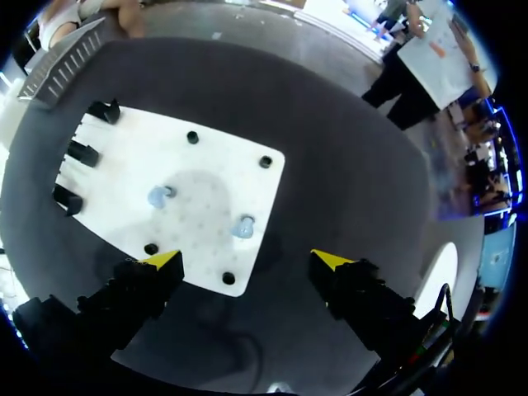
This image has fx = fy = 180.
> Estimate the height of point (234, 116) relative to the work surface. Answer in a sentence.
It's 0.0 inches up.
